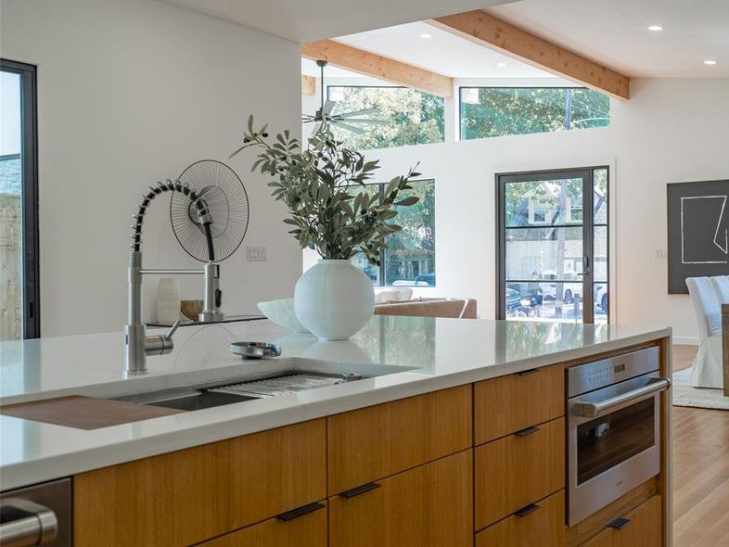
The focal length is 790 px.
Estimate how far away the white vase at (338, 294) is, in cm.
211.5
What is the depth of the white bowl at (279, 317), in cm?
232.2
